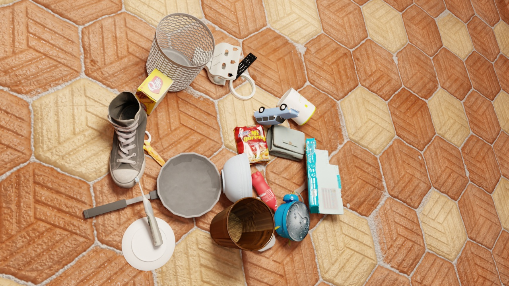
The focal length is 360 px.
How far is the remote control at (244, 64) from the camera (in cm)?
121.0
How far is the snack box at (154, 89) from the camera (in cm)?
100.2
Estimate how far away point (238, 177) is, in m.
0.99
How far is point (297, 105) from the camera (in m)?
1.19
